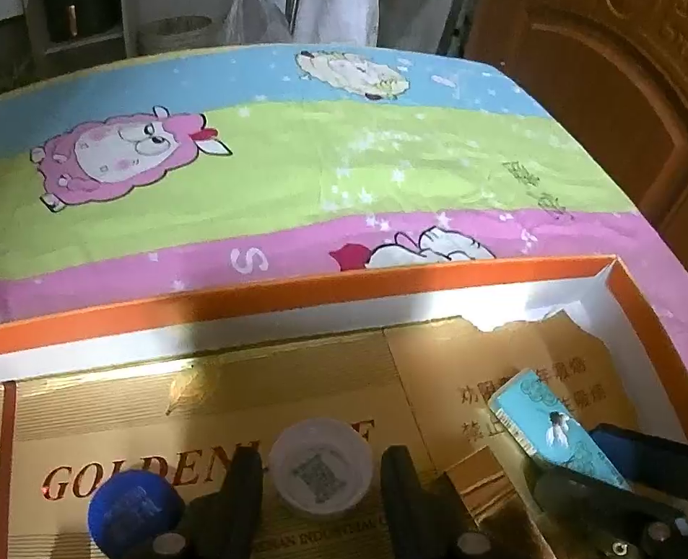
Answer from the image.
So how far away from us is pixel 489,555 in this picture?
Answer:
6.8cm
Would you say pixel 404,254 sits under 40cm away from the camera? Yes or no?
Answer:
yes
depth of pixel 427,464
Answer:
13.4cm
